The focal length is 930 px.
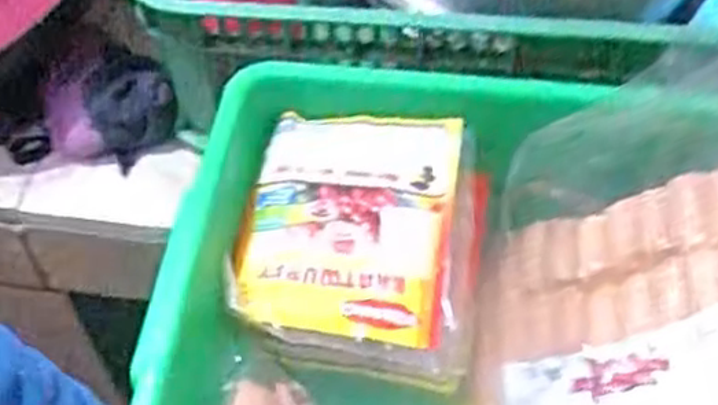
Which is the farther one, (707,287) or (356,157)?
(356,157)

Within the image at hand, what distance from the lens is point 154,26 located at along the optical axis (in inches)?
24.06

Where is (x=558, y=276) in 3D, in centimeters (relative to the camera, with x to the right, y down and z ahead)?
(10.8, 4.0, 50.3)

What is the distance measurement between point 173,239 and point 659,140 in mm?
259

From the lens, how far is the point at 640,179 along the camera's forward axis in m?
0.52

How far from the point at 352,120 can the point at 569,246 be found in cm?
14.1

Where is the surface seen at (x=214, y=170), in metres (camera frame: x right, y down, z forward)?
(-0.075, -0.016, 0.479)

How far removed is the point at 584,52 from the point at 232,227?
0.768 feet

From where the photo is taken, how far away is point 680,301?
0.44 metres

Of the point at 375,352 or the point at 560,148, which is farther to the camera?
the point at 560,148

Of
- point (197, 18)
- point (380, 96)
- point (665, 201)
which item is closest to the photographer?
point (665, 201)

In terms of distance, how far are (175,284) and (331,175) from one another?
0.372 feet

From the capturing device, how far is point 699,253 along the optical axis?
1.474 feet

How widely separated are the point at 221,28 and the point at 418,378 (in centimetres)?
26.6

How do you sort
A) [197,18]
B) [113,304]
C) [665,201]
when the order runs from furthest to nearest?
[113,304], [197,18], [665,201]

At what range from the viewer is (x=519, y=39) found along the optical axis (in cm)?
54.1

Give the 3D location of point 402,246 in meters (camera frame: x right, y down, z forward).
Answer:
(0.023, 0.023, 0.491)

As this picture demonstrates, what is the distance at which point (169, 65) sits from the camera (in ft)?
2.06

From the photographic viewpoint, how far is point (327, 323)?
46.0cm

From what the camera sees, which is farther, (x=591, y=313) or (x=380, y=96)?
(x=380, y=96)

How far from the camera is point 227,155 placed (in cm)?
49.1

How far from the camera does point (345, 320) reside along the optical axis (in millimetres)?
459

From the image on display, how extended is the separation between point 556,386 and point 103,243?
12.80 inches
